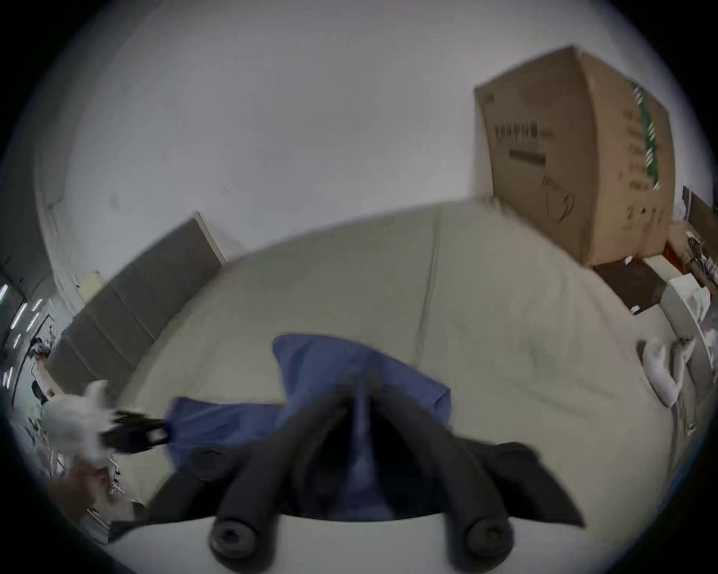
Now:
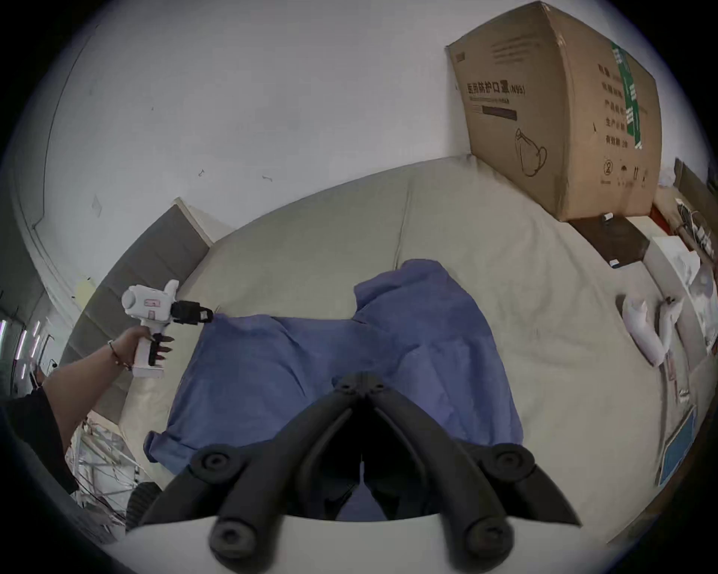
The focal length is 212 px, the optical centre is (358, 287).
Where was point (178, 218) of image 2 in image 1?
[194, 231]
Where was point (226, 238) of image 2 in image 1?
[241, 259]
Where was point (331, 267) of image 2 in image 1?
[354, 307]
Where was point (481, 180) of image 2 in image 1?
[506, 224]
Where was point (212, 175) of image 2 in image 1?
[234, 193]
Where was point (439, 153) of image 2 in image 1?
[463, 194]
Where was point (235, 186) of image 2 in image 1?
[256, 207]
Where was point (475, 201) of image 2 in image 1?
[503, 247]
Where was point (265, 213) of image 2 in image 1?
[283, 239]
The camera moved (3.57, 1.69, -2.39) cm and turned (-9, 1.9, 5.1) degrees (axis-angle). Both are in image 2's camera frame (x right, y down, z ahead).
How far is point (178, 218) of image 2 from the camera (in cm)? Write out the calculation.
Match in image 1: (194, 231)
Lens distortion: too large to triangulate
Depth ≈ 87.7 cm
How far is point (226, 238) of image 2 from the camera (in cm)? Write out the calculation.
Match in image 1: (241, 259)
Lens distortion: too large to triangulate
Depth ≈ 101.6 cm
